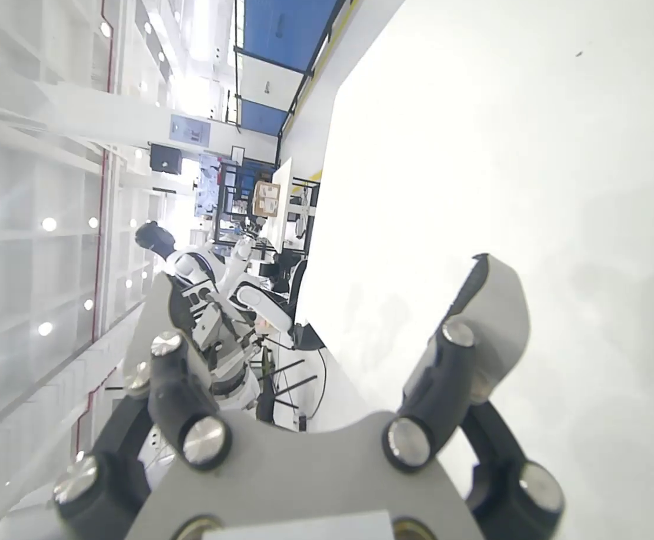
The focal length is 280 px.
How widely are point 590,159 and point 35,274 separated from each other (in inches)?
237.93

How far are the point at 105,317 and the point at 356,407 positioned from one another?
575.0 cm

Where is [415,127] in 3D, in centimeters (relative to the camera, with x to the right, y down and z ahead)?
(11.2, -18.0, 33.2)

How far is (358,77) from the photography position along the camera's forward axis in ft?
1.72

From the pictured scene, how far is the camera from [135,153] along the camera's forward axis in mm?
5307

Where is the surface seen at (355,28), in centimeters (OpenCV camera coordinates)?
(24.5, -204.0, 216.2)

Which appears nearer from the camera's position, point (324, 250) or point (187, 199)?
point (324, 250)

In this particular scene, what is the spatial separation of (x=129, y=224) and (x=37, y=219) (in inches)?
68.62

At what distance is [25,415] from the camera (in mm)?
3706

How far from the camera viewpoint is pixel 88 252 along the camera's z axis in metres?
4.88

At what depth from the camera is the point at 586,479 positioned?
15.7cm

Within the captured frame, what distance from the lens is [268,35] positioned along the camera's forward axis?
2.81 meters

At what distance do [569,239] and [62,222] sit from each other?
6.29 metres

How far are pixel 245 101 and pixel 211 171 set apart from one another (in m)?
1.37

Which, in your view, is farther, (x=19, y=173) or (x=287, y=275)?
(x=19, y=173)

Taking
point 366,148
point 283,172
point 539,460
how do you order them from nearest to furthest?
point 539,460 → point 366,148 → point 283,172

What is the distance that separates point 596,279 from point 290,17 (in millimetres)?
3556

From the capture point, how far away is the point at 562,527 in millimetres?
164

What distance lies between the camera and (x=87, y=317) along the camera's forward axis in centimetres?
501.0

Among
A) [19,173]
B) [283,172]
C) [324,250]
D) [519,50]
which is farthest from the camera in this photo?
[19,173]

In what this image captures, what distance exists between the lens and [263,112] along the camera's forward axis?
14.431 ft

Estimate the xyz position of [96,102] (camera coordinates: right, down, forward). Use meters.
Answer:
(-3.972, -2.898, 4.248)
